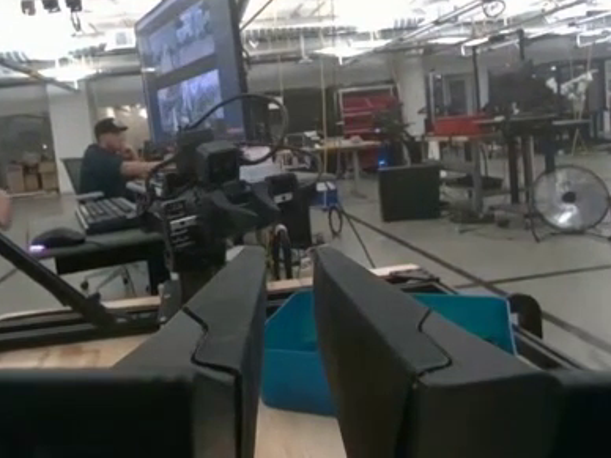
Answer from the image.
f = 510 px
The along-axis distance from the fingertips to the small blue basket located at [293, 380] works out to 30.8 cm.
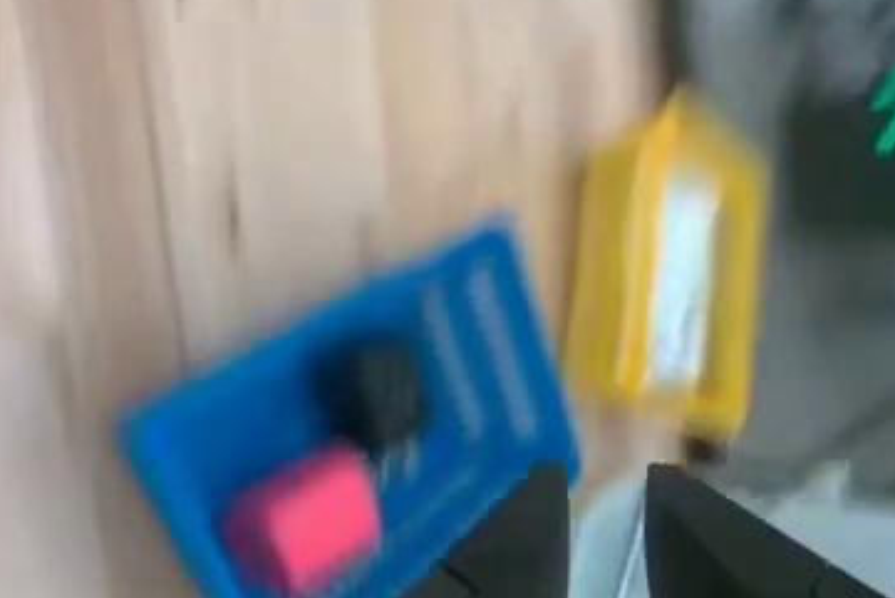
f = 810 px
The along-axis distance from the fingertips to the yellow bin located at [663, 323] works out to 28.7 cm.
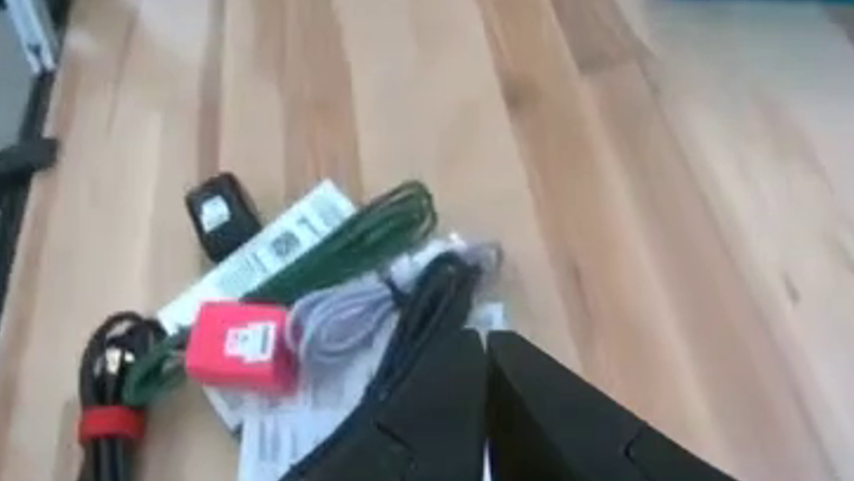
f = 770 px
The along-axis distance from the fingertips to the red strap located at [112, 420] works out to 20.4 cm.
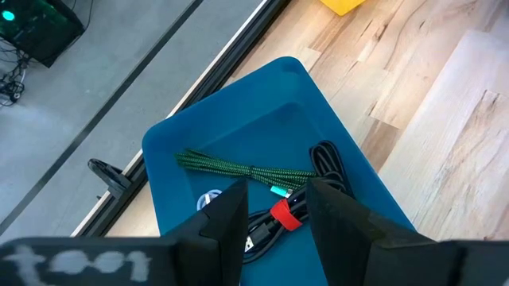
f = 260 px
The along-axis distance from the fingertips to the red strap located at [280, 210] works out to 10.3 cm.
